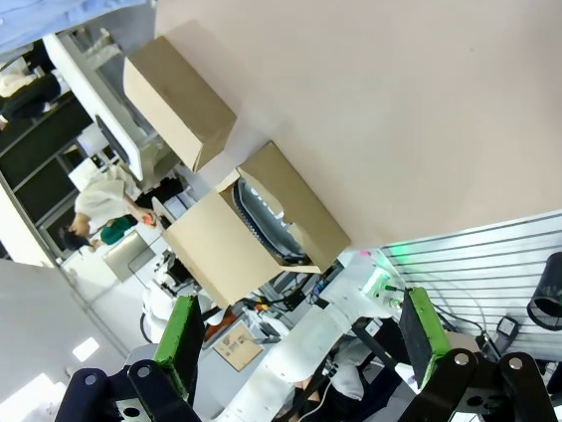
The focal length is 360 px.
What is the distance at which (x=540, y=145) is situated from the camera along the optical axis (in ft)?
0.88

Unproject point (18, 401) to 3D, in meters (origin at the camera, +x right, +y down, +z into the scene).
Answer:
(-2.013, 1.461, 1.972)

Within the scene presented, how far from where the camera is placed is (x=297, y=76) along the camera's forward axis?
0.46 m

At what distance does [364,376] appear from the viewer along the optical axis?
9.370 feet

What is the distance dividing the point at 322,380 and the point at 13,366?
2612mm

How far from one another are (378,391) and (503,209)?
9.628ft

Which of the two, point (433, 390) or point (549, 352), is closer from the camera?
point (433, 390)

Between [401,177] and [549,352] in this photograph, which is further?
[549,352]

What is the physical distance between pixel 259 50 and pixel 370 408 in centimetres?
303.8

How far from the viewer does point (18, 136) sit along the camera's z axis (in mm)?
5432

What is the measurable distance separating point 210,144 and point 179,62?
0.578ft

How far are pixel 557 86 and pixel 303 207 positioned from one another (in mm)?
495

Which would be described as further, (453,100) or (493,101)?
(453,100)

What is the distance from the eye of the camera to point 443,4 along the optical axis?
251 millimetres

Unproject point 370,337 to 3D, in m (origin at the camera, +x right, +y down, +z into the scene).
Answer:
(0.594, 0.841, 2.263)

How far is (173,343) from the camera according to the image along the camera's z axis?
4.40 inches

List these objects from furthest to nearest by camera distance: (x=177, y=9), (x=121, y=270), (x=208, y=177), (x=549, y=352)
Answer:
(x=121, y=270) > (x=208, y=177) > (x=549, y=352) > (x=177, y=9)

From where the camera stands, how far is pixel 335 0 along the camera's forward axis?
330 millimetres

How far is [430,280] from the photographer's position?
82.0cm

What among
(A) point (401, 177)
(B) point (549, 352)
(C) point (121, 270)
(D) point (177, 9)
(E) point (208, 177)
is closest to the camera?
(A) point (401, 177)

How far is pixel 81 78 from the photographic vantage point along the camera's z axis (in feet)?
5.56

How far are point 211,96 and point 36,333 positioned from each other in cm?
382.6

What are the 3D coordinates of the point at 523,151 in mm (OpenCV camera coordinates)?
(230, -56, 287)
